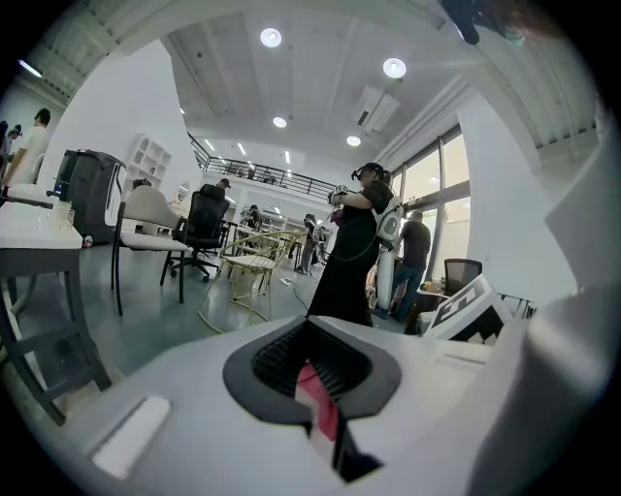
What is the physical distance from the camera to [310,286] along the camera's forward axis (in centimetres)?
254.5

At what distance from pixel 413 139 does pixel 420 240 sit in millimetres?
3803

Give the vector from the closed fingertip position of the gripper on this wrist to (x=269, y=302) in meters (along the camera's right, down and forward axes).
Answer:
(-0.384, 0.564, 1.335)

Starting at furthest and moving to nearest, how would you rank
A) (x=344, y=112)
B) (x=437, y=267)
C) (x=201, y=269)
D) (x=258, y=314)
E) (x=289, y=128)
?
(x=289, y=128), (x=344, y=112), (x=437, y=267), (x=201, y=269), (x=258, y=314)

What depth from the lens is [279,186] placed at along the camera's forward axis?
19.212 feet

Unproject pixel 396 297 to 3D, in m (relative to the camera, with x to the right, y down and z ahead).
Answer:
(1.374, 0.817, 1.926)

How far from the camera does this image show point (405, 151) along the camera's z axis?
375.1cm

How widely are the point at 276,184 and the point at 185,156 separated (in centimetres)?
366.8

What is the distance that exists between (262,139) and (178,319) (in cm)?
704.4

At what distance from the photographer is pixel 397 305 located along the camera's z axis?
191.8cm

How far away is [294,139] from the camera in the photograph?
17.812 ft

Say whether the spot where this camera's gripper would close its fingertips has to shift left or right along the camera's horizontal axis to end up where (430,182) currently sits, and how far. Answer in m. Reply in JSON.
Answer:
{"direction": "right", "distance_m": 3.265}

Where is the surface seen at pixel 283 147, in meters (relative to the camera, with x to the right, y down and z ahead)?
(-0.928, -4.187, 5.640)

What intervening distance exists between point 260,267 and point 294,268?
111.70 inches

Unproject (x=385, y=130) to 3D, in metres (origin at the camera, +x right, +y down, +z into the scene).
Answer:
(2.796, -3.969, 3.942)

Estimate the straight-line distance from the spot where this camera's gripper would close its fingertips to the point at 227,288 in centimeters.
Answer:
161.7

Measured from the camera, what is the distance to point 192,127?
484.0cm

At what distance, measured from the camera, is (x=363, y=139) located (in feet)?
16.025

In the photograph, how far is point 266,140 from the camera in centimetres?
550.4

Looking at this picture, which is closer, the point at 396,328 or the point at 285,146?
the point at 396,328

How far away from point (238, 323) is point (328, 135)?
681.9 cm

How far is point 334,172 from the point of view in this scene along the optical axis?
6.097 meters

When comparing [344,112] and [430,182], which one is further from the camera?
[344,112]

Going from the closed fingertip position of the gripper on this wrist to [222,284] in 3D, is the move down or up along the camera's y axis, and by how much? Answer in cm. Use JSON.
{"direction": "down", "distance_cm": 40.1}

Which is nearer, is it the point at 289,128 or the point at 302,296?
the point at 302,296

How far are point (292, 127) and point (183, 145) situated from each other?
4.276m

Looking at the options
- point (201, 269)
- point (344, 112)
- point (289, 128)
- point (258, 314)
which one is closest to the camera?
point (258, 314)
